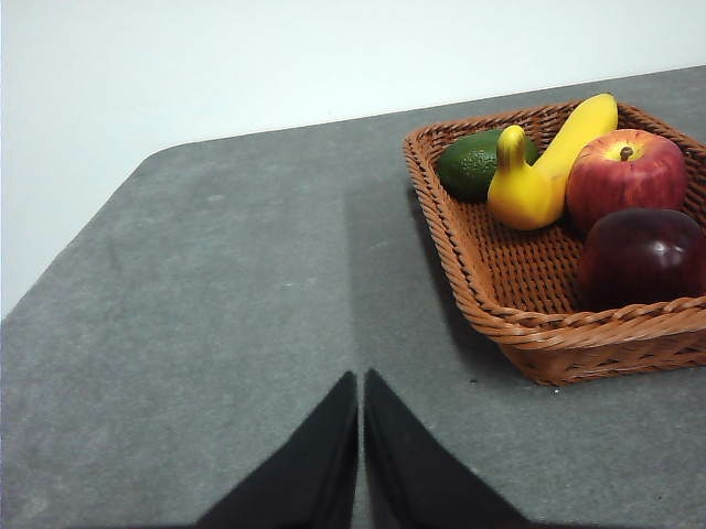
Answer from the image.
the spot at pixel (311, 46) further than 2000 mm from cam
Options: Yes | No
No
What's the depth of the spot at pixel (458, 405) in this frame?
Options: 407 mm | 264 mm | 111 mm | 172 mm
264 mm
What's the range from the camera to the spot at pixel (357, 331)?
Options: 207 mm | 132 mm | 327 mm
327 mm
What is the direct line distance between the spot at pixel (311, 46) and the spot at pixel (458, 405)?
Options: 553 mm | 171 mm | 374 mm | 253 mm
553 mm
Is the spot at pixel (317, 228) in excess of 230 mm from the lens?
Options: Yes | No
Yes
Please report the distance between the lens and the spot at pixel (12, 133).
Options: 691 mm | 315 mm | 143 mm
691 mm
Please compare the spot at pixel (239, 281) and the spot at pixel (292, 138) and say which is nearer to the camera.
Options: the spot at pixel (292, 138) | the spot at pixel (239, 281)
the spot at pixel (239, 281)
